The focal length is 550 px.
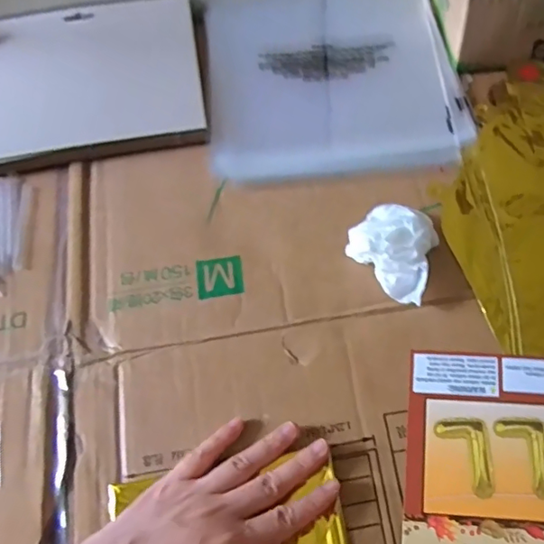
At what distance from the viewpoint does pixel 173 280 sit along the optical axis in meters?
0.430

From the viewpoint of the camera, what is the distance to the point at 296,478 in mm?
325

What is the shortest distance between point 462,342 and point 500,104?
0.226 meters

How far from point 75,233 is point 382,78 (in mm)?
289

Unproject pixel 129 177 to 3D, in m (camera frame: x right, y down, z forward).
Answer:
(-0.111, -0.073, 0.486)

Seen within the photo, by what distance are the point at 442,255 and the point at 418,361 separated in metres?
0.088

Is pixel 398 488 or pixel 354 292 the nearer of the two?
pixel 398 488

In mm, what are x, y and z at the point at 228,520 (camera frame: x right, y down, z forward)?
(-24, 142, 305)

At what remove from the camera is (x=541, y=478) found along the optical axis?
313 mm

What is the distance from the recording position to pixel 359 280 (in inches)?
15.96

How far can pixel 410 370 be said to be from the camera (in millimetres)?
364

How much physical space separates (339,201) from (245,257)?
0.287 feet

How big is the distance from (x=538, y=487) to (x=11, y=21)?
598 mm

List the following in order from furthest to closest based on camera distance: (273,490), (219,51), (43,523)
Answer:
(219,51) → (43,523) → (273,490)

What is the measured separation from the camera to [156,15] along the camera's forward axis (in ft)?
1.882

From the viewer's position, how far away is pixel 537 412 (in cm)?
33.3

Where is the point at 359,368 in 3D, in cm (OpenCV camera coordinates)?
(6.1, 6.7, 37.0)

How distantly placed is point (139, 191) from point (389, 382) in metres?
0.256

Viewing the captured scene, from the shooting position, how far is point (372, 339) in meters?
0.379

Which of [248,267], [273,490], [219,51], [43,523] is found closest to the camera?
[273,490]

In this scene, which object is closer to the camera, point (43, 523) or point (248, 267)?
point (43, 523)

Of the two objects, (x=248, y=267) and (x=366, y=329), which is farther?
(x=248, y=267)

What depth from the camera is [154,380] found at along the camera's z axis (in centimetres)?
38.7
